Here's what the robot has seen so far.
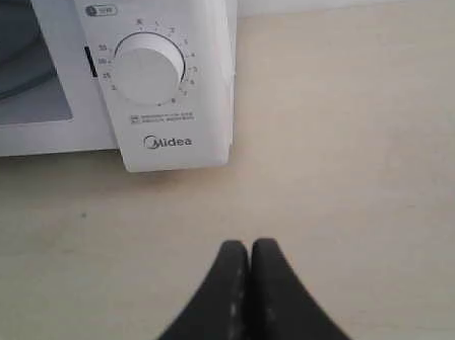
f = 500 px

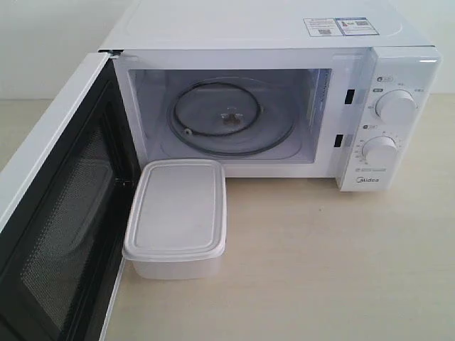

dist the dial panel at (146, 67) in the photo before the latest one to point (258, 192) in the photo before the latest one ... 0.13 m
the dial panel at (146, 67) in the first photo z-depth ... 0.32 m
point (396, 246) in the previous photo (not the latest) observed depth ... 0.33 m
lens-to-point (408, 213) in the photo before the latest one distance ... 0.35 m
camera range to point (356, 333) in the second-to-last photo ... 0.29 m
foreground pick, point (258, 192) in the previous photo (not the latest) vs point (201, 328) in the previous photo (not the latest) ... Point (201, 328) in the previous photo (not the latest)
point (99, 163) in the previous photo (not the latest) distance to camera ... 0.44 m
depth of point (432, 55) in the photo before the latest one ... 0.51 m
